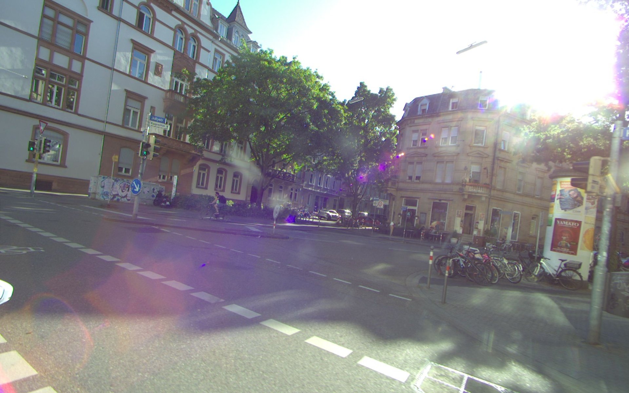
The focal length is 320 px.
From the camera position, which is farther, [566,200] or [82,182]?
[82,182]

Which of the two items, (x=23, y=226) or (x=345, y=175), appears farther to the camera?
(x=345, y=175)

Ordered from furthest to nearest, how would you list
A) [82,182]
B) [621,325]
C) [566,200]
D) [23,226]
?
[82,182] > [566,200] > [23,226] > [621,325]

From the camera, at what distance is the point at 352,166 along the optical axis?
32.4 metres

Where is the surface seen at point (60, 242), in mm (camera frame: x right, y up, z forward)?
(-5608, -784, 7106)

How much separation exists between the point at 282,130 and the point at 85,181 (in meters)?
15.6

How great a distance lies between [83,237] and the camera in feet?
26.3

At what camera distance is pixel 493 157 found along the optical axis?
100ft

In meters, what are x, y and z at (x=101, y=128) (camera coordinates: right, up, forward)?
(-16.68, 5.75, 25.07)

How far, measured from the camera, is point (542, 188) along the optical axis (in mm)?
33565

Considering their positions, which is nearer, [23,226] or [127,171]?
[23,226]

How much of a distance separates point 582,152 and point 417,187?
2058 cm

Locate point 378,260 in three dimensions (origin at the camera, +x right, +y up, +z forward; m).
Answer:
(2.44, -2.07, 12.67)

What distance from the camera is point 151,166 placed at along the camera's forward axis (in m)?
28.7

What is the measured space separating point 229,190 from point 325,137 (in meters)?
16.1

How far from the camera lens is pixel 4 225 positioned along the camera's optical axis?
8.09 m

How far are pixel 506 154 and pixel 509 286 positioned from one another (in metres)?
25.4

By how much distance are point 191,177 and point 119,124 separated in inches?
313

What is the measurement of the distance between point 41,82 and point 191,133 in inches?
389

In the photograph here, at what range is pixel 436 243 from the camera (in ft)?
93.9

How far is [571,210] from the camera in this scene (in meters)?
11.7

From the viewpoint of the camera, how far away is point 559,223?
11983 millimetres

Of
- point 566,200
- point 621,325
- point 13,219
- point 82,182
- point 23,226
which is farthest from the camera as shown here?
point 82,182
